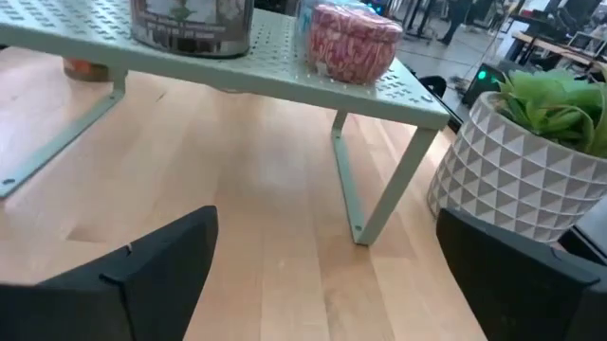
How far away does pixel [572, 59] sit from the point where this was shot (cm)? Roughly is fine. Pixel [572, 59] sits about 195 cm away.
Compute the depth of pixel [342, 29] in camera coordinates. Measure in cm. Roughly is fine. Looks like 19 cm.
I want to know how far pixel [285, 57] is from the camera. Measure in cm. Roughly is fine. The camera is 22 cm from pixel [285, 57].
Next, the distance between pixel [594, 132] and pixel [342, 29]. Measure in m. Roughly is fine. Looks like 0.22 m.
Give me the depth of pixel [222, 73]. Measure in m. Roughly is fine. That's 0.18 m.
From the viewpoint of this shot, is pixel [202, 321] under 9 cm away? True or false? false
